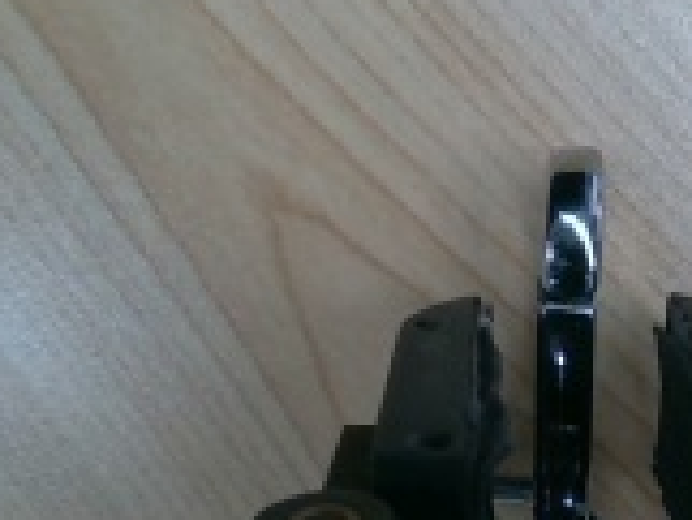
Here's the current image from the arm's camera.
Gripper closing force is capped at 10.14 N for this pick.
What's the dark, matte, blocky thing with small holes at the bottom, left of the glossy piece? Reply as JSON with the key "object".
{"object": "gripper finger"}
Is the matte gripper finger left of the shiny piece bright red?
No, that finger is black or very dark grey.
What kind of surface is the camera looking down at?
It's a light surface with a wood-grain pattern.
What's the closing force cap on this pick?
10.14 N
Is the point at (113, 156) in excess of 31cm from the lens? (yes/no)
no
